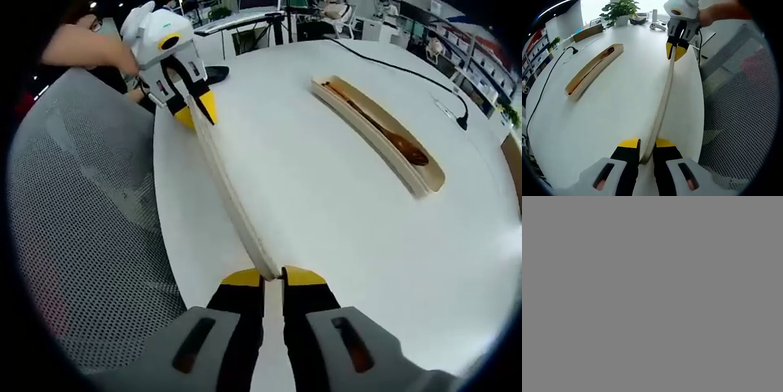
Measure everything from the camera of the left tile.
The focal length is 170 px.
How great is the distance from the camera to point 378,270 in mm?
119

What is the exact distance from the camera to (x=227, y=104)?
0.254 m

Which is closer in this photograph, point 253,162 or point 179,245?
point 179,245

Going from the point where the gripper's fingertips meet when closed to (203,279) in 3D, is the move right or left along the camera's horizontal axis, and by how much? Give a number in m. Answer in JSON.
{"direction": "left", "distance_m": 0.072}

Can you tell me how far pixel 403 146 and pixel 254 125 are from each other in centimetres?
19.4

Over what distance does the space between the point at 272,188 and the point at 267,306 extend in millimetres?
111

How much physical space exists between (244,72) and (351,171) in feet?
1.039

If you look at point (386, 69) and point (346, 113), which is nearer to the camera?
point (346, 113)

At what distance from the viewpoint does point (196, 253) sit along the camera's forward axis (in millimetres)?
149

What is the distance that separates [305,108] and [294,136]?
6.1 cm

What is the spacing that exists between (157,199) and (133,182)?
7.8cm

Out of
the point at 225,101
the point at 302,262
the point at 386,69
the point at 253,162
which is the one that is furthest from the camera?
the point at 386,69

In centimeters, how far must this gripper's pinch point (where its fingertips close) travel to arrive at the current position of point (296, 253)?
1.7

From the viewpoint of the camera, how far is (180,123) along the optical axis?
0.833 feet

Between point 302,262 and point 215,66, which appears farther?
point 215,66

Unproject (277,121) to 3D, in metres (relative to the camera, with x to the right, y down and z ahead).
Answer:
(0.010, -0.093, 0.217)

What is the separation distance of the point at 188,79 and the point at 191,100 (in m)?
0.037

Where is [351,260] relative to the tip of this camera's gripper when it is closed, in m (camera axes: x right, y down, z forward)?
(0.059, 0.004, 0.001)

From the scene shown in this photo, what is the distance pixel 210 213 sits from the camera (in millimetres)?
167

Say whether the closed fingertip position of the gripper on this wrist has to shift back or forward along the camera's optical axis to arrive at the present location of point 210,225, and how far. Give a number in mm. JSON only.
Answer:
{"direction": "forward", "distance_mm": 33}

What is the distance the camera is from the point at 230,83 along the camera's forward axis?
0.965ft

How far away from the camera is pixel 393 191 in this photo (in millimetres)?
151

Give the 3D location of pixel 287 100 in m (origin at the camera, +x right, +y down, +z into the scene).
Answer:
(0.026, -0.140, 0.239)

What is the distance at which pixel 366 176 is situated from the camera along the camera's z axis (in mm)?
163

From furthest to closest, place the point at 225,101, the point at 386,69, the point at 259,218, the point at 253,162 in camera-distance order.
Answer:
the point at 386,69, the point at 225,101, the point at 253,162, the point at 259,218

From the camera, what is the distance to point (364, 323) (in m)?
0.044

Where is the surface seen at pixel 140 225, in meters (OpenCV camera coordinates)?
(-0.173, 0.045, 0.180)
